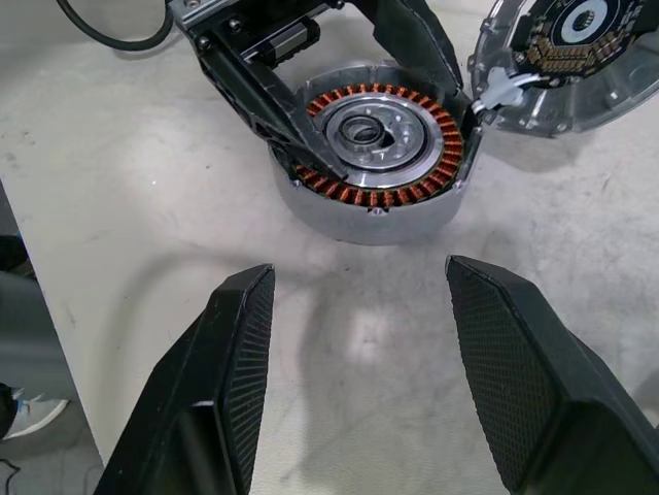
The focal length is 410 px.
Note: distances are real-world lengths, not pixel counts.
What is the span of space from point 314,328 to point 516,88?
0.413 feet

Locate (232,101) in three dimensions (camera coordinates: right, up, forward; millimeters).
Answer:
(-37, 59, 164)

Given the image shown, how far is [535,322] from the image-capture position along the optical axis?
0.069 meters

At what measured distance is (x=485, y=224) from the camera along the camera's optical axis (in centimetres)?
18.2

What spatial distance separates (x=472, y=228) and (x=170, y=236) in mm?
137

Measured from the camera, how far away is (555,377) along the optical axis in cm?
6.0

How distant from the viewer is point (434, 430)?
140 mm

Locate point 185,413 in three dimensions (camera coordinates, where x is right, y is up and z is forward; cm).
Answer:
(-2.1, -2.4, 6.0)

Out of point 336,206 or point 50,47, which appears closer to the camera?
point 336,206

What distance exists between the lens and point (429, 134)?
0.179 meters

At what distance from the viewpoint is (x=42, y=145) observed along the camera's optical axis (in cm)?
22.1

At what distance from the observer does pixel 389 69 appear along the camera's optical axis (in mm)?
200

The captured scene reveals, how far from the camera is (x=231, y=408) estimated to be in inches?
2.53

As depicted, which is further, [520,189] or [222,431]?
[520,189]

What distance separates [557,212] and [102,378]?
20.4 centimetres

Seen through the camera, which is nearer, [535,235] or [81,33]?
[535,235]

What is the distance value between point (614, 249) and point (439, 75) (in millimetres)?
105

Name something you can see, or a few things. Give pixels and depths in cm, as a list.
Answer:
- housing [376,144]: 17.5 cm
